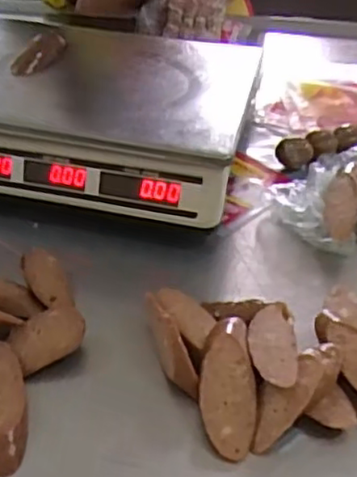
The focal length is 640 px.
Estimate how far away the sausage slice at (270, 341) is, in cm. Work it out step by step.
Edge pixels: (270, 304), (284, 388)
True size ≈ 6.5 cm
Size in the image = √((284 - 270)² + (388 - 304)²) = 85 px
Distance = focal length × true size / size in the image = 640 × 6.5 / 85 = 48.9 cm
